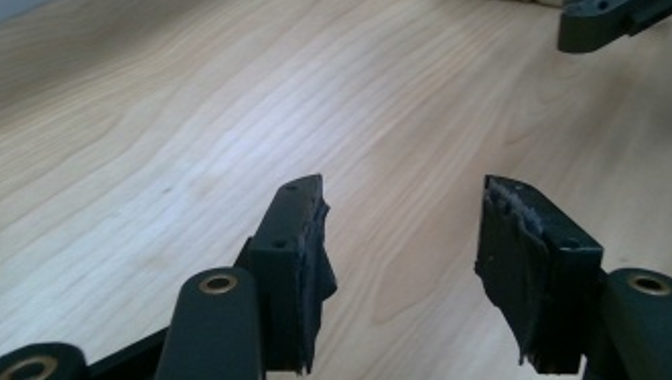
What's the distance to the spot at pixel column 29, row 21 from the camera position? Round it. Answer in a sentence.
The camera is separated from the spot at pixel column 29, row 21 by 18 centimetres.
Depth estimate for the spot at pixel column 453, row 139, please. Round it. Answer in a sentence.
The spot at pixel column 453, row 139 is at a depth of 23 centimetres.
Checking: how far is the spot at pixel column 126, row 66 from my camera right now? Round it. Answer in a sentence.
Seen from the camera, the spot at pixel column 126, row 66 lies at a depth of 19 centimetres.
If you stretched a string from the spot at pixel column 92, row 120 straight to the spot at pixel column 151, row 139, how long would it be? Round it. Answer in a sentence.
From the spot at pixel column 92, row 120 to the spot at pixel column 151, row 139 it is 2 centimetres.
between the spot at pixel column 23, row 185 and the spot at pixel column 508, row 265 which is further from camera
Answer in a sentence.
Looking at the spot at pixel column 23, row 185 and the spot at pixel column 508, row 265, the one further back is the spot at pixel column 23, row 185.
